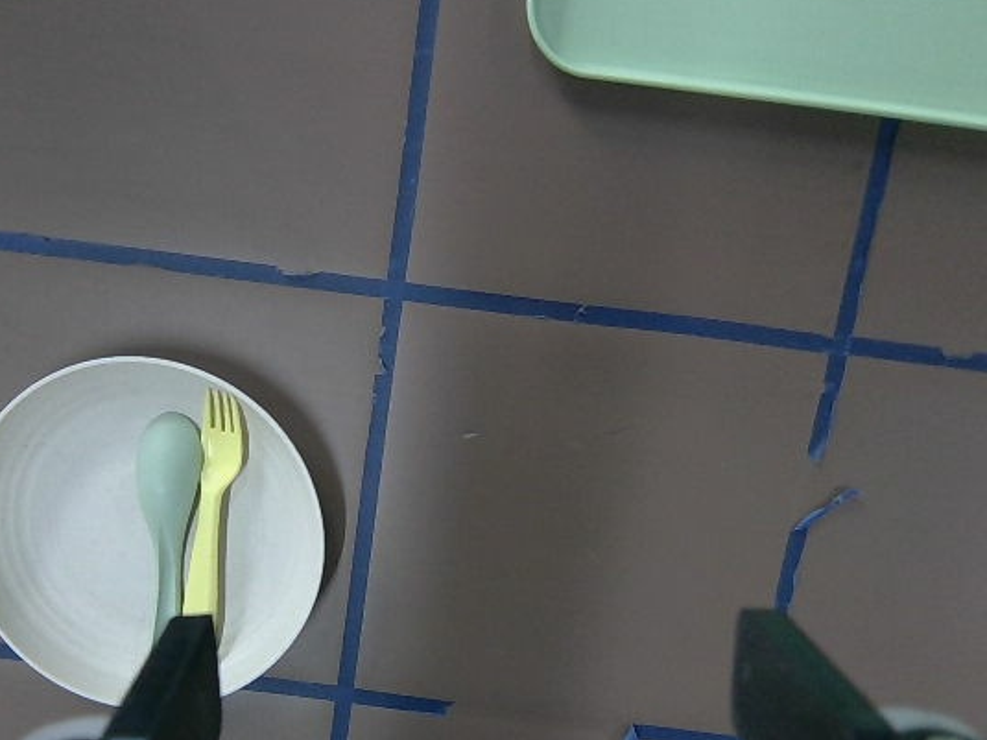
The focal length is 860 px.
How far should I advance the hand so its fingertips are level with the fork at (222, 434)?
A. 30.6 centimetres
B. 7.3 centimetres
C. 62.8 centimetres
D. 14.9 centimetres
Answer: A.
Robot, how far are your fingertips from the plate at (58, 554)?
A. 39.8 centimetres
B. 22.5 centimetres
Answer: A.
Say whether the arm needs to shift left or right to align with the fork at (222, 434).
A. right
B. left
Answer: B.
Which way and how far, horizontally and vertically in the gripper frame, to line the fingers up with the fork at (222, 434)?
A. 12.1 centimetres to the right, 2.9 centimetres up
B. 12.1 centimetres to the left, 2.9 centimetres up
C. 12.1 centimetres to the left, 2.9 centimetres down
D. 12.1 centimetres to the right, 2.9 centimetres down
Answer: C.
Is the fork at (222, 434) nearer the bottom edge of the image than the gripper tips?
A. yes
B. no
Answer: B.
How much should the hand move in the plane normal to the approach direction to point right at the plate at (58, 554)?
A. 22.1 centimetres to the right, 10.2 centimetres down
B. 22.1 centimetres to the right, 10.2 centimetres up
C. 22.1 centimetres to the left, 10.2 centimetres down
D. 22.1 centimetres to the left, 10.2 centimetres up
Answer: C.
